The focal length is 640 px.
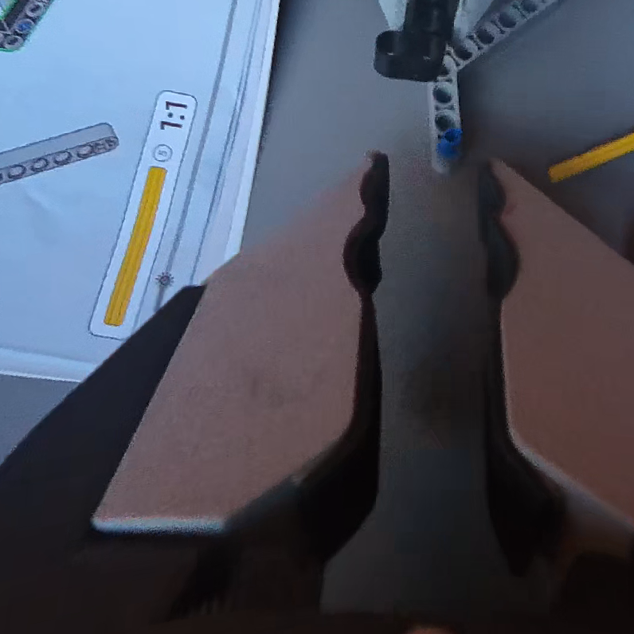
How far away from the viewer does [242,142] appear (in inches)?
6.61

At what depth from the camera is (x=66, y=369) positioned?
0.166 meters

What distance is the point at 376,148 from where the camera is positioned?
0.165 metres

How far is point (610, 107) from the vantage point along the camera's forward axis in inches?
6.32

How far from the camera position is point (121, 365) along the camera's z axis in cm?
8.9

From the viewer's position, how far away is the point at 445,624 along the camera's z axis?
5.6 centimetres

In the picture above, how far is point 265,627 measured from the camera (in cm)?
5.8
